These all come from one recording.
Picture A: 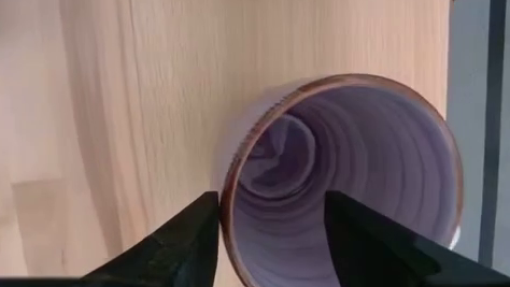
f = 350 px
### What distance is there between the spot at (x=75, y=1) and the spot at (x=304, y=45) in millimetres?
Around 221 mm.

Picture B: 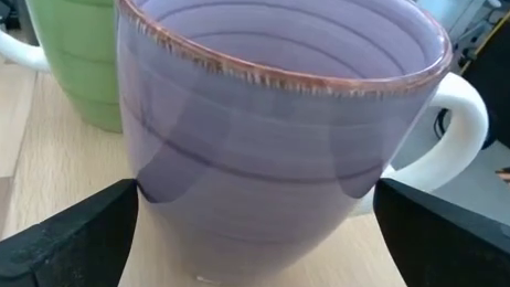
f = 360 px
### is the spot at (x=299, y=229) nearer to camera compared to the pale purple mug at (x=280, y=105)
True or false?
false

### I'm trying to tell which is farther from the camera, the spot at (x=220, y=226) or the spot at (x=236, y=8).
The spot at (x=236, y=8), by depth.

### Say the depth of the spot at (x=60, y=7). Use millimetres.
135 mm, roughly.

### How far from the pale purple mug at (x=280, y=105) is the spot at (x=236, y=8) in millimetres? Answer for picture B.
They're about 74 mm apart.

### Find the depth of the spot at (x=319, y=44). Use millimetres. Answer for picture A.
Estimated at 366 mm.

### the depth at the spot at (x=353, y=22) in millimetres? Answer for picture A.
It's roughly 371 mm from the lens.

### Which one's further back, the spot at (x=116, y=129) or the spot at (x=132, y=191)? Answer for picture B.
The spot at (x=116, y=129), by depth.

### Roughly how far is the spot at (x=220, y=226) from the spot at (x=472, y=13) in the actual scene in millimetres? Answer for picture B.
I'd say 2583 mm.

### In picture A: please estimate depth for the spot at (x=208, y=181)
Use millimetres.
About 359 mm from the camera.

